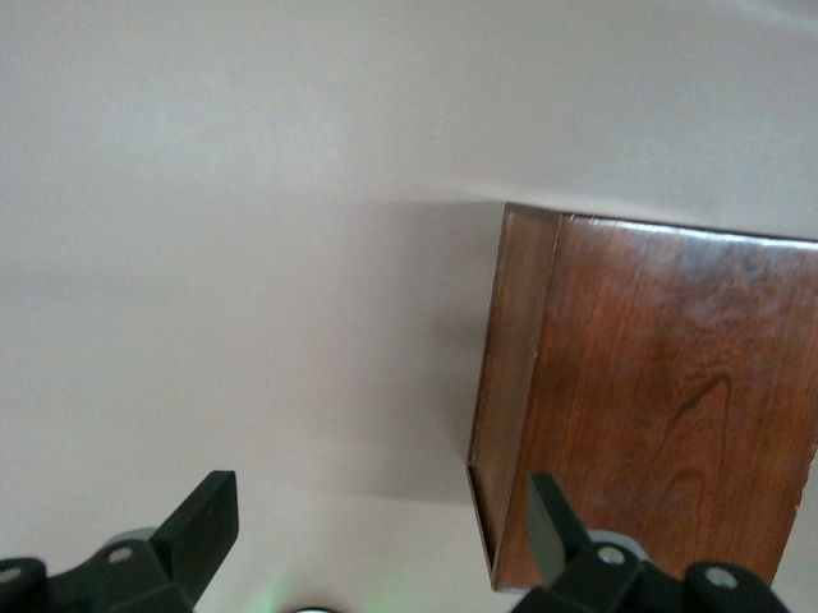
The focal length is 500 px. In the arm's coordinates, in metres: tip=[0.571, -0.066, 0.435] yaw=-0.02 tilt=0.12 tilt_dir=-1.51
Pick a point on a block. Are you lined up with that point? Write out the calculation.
Block: pixel (648, 376)
Going straight down, the gripper lands at: (400, 286)
Gap right in the picture ≈ 0.204 m
Gap up in the picture ≈ -0.044 m
Picture right, in the arm's axes = (cos(yaw), sin(yaw)) = (cos(-0.02), sin(-0.02)) = (1.000, -0.020)
Picture up, in the arm's axes = (-sin(yaw), cos(yaw)) = (0.020, 1.000)
Move = gap right · picture right + gap up · picture up = 0.204 · (1.000, -0.020) + (-0.044) · (0.020, 1.000) = (0.203, -0.048) m
Target = tip + move = (0.571, -0.066) + (0.203, -0.048) = (0.774, -0.114) m
Distance to move = √(0.203² + (-0.048)²) = 0.209 m
Lined up (within 0.02 m)? 0.209 ≥ 0.02, so no
